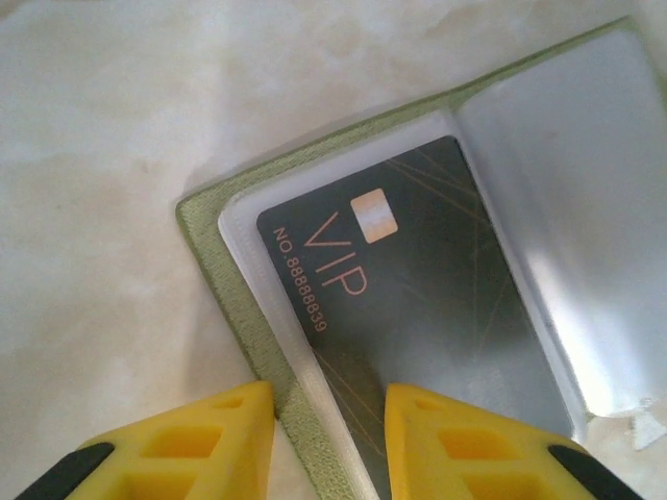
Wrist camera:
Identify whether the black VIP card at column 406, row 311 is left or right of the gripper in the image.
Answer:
right
